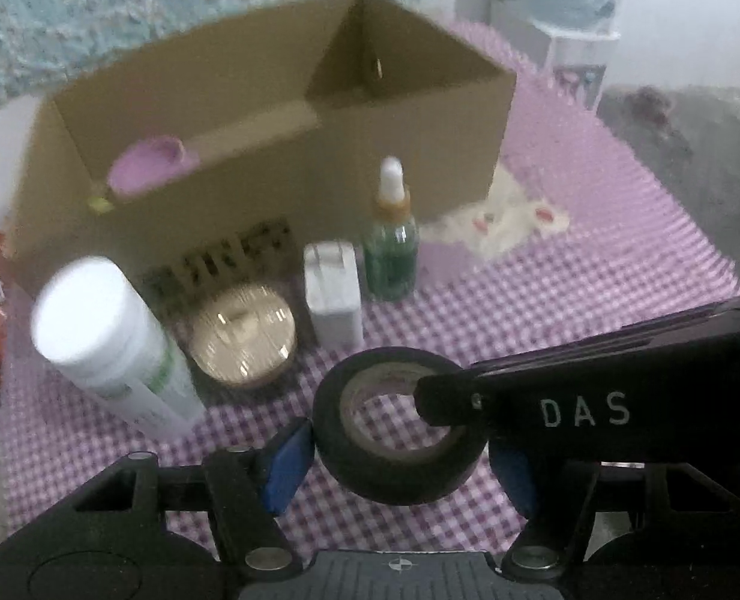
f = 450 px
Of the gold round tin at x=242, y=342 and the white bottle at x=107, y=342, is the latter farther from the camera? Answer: nope
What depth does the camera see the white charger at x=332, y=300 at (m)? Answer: The range from the camera to the white charger at x=332, y=300 is 0.237 m.
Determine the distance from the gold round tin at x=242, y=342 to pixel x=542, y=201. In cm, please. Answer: The gold round tin at x=242, y=342 and pixel x=542, y=201 sit about 25.8 cm from each other.
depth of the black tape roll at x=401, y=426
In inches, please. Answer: Relative to the camera, the black tape roll at x=401, y=426 sits at a depth of 9.7 in.
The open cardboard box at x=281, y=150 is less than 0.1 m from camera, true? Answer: nope
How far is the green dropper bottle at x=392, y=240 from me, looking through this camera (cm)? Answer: From the viewpoint of this photo, the green dropper bottle at x=392, y=240 is 24.6 cm away.
